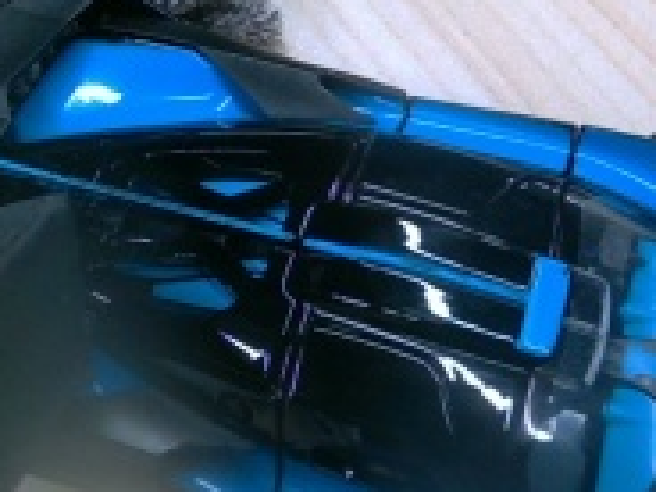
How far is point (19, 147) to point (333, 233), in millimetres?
48
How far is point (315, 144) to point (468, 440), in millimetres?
42
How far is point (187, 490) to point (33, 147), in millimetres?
51
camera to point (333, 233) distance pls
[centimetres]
9.3
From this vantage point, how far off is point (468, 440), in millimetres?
86
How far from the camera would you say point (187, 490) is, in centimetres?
9.5
